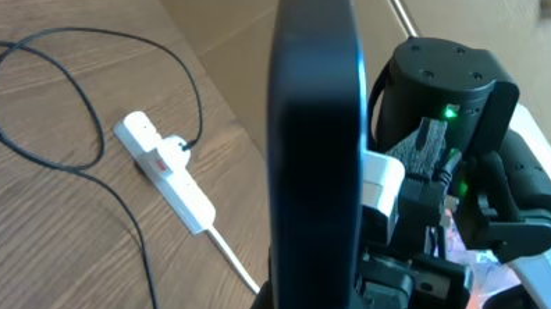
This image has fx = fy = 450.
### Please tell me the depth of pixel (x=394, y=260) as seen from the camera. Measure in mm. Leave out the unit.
218

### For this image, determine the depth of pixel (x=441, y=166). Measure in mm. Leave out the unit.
192

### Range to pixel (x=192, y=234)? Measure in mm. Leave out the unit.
717

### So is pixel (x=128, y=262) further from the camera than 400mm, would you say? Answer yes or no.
yes

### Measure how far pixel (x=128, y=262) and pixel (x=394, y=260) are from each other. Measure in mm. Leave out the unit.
443

